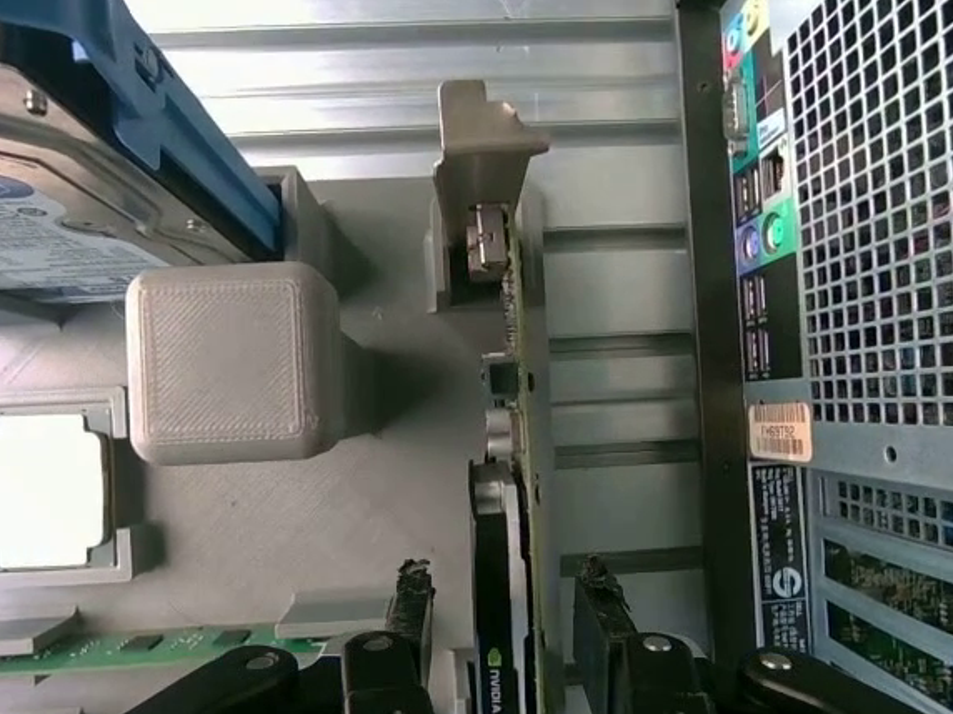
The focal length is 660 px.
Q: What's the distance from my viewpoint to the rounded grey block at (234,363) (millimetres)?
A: 92mm
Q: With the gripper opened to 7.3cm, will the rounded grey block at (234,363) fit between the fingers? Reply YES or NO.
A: YES
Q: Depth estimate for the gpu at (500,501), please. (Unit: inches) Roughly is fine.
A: 6in
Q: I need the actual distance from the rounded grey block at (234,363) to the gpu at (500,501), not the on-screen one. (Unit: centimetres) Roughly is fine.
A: 8cm
